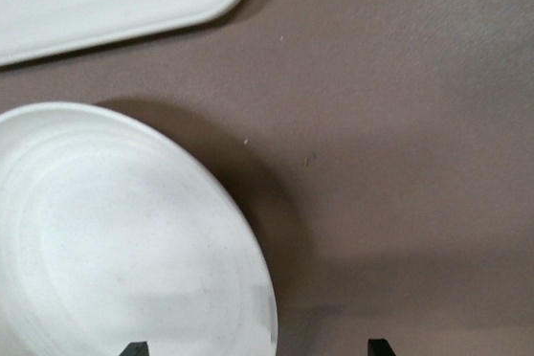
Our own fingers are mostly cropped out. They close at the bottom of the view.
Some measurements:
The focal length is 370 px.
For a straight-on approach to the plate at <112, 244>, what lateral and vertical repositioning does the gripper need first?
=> left 3.4 inches and up 1.4 inches
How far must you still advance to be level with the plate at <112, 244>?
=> 2.0 inches
